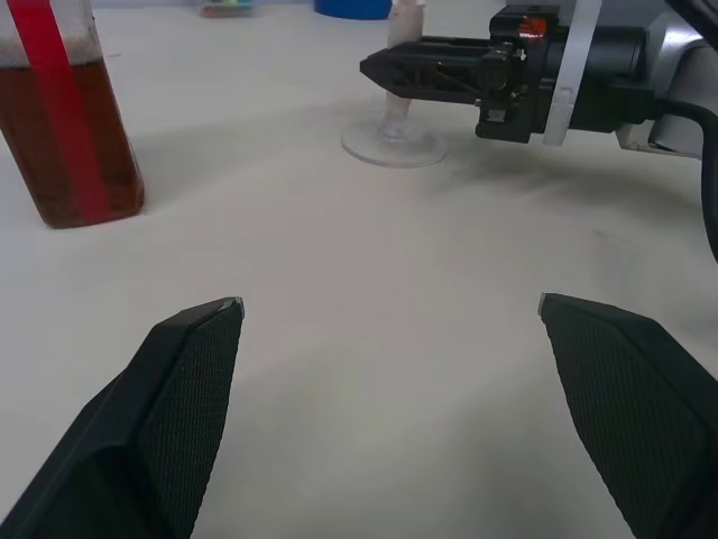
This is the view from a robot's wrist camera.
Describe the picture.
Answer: Two dark gripper fingers reach over a pale table, with a container of brown liquid with a red stripe at the left and another robot gripper holding a clear-based stemmed object at the back.
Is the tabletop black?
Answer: No, it's whitish.
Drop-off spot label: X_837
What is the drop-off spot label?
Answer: The drop-off spot label is X_837.
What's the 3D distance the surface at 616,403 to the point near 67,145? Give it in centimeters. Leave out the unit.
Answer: 20.2
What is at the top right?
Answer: It is another robot arm with a black gripper.
